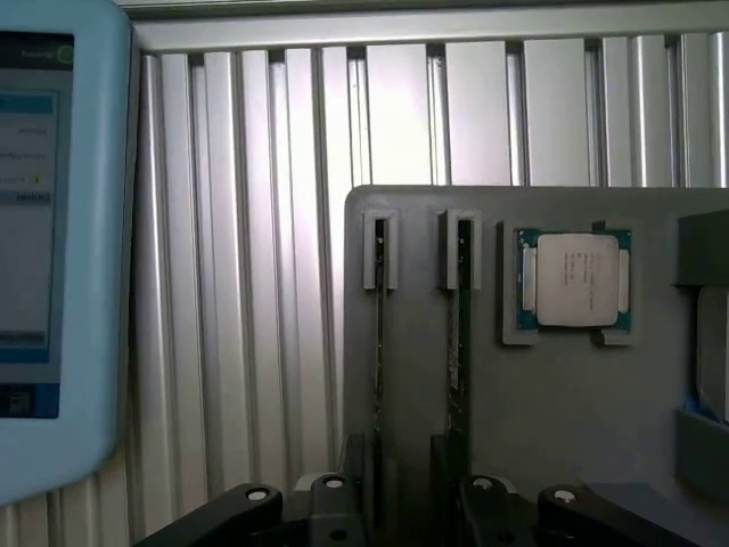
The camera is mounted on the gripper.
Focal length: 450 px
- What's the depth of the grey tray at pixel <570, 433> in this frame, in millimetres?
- 217mm.
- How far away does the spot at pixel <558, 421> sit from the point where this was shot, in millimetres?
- 217mm.
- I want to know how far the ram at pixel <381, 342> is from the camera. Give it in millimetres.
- 215mm.
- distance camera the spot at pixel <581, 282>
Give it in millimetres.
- 203mm.
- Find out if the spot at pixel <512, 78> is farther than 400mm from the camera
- Nope.
